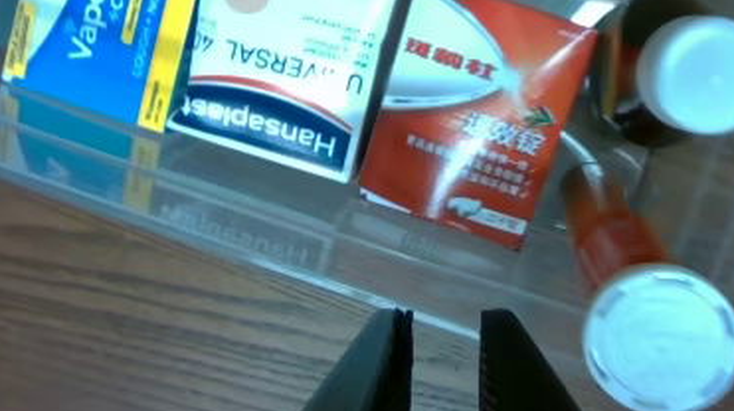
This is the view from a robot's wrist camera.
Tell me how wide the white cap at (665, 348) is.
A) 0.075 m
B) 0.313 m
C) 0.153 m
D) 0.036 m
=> D)
